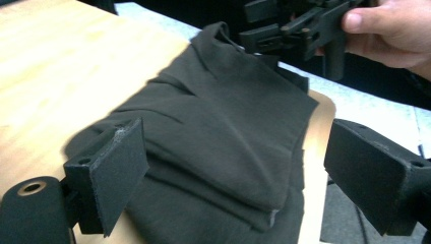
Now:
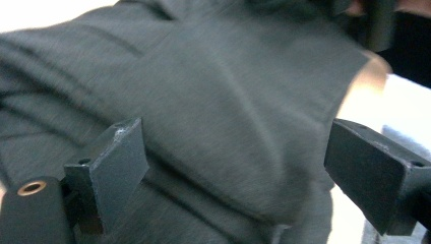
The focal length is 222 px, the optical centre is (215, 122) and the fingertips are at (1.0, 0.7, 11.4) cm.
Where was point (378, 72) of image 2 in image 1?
[327, 109]
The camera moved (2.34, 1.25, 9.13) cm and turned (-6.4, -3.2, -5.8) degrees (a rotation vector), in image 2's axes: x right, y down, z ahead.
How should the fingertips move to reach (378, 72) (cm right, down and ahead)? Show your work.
Same point in image 1: (327, 109)
Lens distortion: small
With the camera's turn undone = (327, 109) rotated by (6.4, 3.2, 5.8) degrees = (346, 96)
Shift in x = 346 - 378 = -32 px
Pixels from centre = 346 - 215 = 131 px
Depth = (focal length * move right - pixels from centre * move ahead) / shift = (222 * 2.34 - 131 * 9.13) / (-32) = (519.48 - 1196.03) / (-32) = -676.55 / (-32) = 21.1 cm
Right of the camera: about 15.8 cm
Down from the camera: about -4.8 cm
From the fingertips = (right, down, depth) - fingertips = (15.8, -4.8, 21.1) - (1.0, 0.7, 11.4) = (14.8, -5.5, 9.7) cm
Would the fingertips close on that exact spot? no
